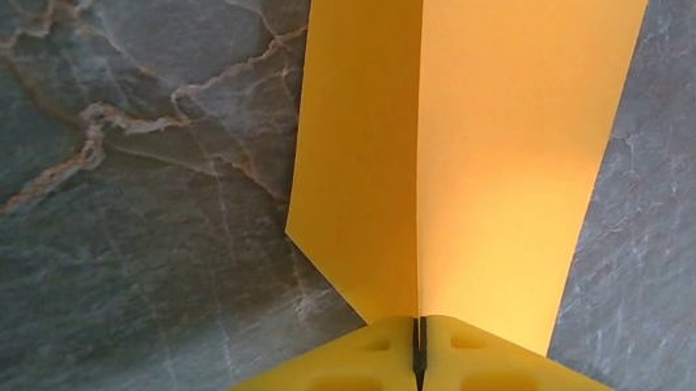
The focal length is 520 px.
To face the paper seen at <510, 72> head-on, the hand should translate 21mm to the right and 37mm up.
Moving straight along its axis, the tool tip reaches the level of the paper seen at <510, 72> after 44mm.
